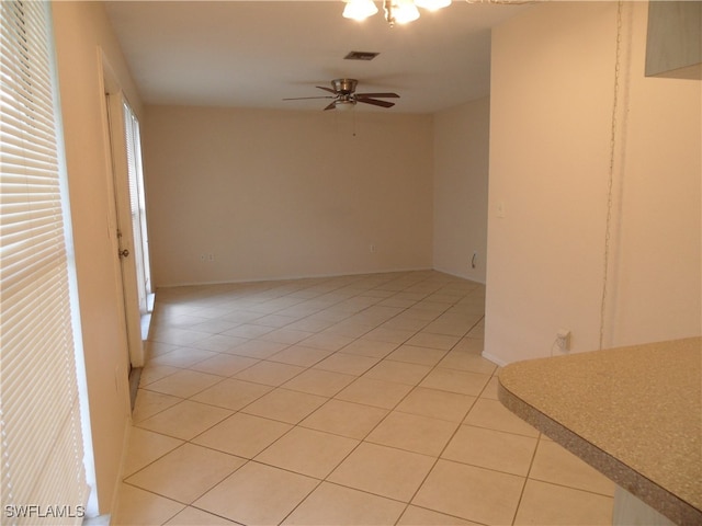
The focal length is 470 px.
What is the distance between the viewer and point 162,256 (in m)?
6.42

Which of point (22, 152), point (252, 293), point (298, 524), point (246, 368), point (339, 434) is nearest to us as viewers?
point (22, 152)

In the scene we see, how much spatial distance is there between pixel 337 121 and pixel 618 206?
5021 mm

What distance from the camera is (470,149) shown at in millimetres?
6410

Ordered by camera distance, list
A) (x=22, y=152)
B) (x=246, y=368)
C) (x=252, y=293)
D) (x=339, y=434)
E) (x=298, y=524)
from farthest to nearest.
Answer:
1. (x=252, y=293)
2. (x=246, y=368)
3. (x=339, y=434)
4. (x=298, y=524)
5. (x=22, y=152)

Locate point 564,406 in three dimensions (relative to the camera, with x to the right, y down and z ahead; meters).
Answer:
(0.39, 0.26, 0.86)

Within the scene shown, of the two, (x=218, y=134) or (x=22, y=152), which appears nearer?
(x=22, y=152)

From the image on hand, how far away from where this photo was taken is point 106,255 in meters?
2.25

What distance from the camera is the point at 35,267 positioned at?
122 centimetres

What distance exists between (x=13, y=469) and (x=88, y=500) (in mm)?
846

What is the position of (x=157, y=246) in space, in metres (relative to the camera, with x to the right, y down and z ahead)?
(-2.63, -0.23, 6.37)

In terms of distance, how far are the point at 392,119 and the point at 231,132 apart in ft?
7.81

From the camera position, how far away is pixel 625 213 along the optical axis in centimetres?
240

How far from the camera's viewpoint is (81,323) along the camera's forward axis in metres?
1.61

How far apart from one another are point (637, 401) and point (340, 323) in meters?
3.85

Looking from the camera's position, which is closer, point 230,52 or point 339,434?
point 339,434

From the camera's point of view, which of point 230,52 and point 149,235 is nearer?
point 230,52

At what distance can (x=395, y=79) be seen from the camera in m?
4.77

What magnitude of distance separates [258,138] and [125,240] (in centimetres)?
369

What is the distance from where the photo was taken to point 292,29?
3189mm

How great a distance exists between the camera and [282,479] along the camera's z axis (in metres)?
2.14

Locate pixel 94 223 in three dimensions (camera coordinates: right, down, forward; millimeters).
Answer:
(-1077, -168, 1971)

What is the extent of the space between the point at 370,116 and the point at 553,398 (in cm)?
656
